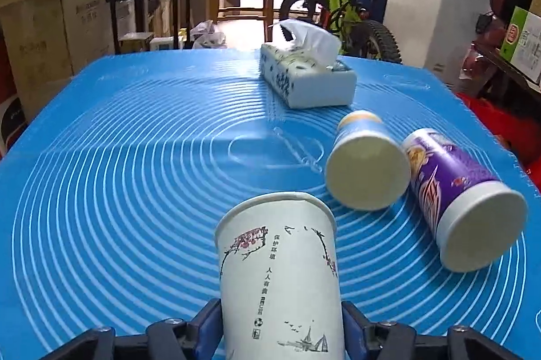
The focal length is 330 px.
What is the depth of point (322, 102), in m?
0.399
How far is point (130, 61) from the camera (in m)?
0.506
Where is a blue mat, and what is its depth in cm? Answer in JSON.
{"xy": [105, 187], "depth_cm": 27.6}
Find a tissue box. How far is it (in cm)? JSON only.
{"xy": [305, 76], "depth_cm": 36.5}
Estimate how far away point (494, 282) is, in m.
0.237
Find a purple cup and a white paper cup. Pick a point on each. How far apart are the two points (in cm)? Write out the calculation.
Purple cup: pixel (461, 200), depth ≈ 20.7 cm
White paper cup: pixel (278, 289), depth ≈ 12.7 cm
Gap across the image ≈ 13.2 cm
Depth gap = 20.7 − 12.7 = 8.0 cm
Total distance = √(gap across the image² + depth gap²) = √(13.2² + 8.0²) = 15.4 cm
